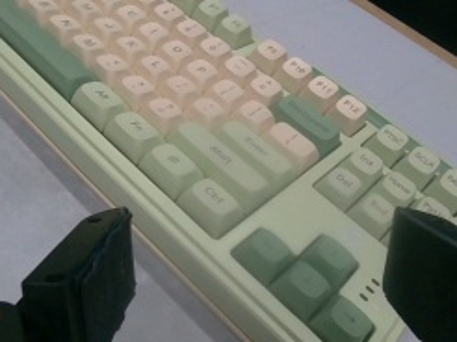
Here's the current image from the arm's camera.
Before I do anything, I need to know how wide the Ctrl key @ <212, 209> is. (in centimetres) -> ~2.2 centimeters
